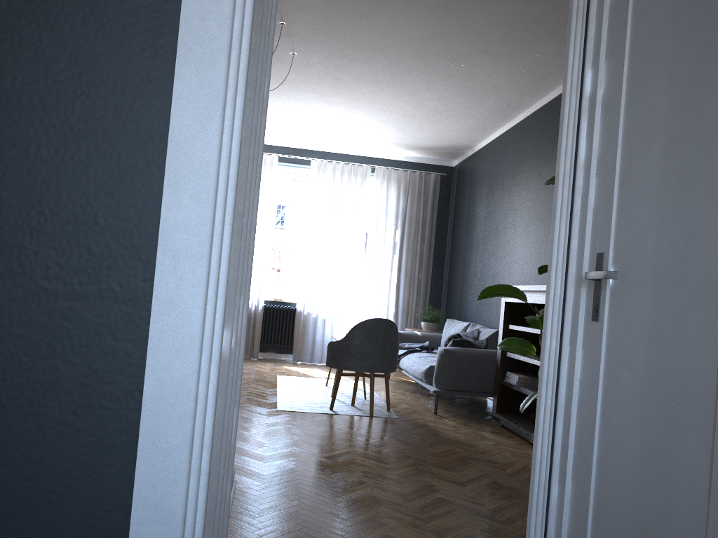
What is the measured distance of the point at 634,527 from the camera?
1.61 metres

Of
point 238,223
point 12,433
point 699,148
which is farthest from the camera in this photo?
point 238,223

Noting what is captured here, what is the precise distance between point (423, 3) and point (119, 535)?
160 inches

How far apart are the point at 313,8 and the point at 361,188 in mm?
4165

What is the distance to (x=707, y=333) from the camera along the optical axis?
4.63ft

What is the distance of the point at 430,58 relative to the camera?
5178 millimetres

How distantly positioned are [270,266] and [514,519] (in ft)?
20.8

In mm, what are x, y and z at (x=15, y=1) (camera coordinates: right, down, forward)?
(-519, -421, 941)

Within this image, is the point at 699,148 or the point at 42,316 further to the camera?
the point at 699,148

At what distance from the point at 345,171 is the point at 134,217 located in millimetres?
7726

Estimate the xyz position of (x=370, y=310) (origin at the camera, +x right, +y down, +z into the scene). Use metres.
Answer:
(0.16, 0.44, 8.53)

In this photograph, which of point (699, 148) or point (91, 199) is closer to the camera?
point (91, 199)

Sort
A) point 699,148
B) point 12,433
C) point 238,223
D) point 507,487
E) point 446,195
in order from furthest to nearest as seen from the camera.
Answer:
point 446,195 → point 507,487 → point 238,223 → point 699,148 → point 12,433

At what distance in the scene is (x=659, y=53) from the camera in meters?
1.70

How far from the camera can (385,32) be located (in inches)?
187

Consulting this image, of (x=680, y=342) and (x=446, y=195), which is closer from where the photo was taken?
(x=680, y=342)

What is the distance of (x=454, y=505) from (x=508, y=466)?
973mm

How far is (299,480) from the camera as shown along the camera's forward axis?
3196 millimetres

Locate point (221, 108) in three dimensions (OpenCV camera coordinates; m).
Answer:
(-0.21, -0.26, 0.95)

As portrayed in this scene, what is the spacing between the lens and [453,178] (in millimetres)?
8918

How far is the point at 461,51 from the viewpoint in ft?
16.3

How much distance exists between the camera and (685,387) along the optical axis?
4.81ft

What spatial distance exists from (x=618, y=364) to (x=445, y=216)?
7265mm
